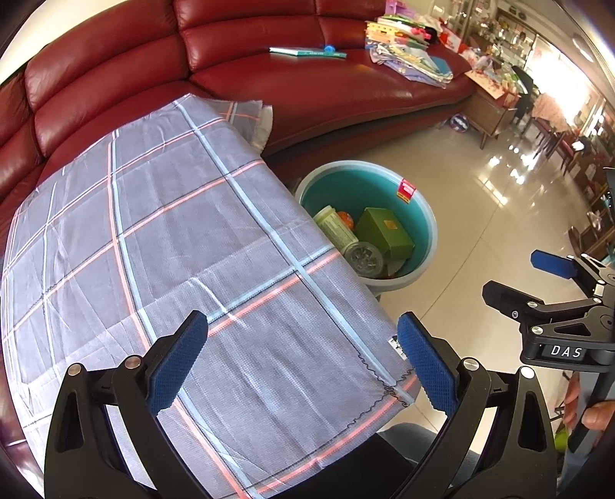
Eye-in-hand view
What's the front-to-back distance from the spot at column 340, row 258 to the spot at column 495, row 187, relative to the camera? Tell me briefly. Around 88.3 centimeters, I think.
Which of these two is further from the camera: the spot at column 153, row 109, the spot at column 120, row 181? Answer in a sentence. I'd go with the spot at column 153, row 109.
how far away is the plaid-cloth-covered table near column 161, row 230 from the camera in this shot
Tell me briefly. Estimated at 24.6 centimeters.
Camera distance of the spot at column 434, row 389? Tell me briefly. 6.6 centimeters from the camera.
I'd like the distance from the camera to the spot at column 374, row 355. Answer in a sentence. It's roughly 19.7 centimeters from the lens.
